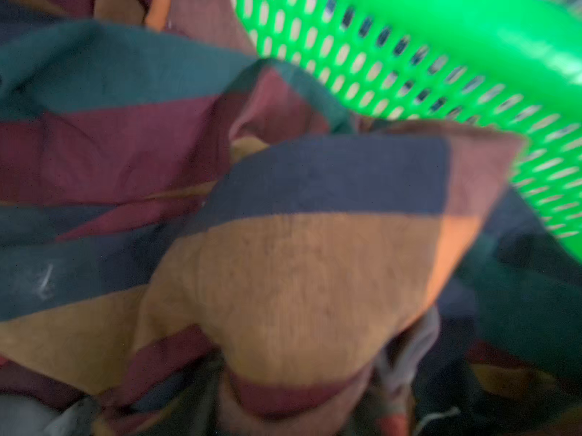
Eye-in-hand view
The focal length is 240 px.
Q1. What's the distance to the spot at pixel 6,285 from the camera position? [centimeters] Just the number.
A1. 8.1

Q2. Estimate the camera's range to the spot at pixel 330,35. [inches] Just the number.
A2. 4.7

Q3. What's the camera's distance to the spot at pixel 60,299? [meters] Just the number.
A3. 0.087

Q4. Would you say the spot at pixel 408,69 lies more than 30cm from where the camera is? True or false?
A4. false

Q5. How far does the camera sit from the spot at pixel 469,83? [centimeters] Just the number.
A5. 11.8

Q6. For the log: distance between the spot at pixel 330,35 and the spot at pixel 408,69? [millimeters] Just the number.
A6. 41

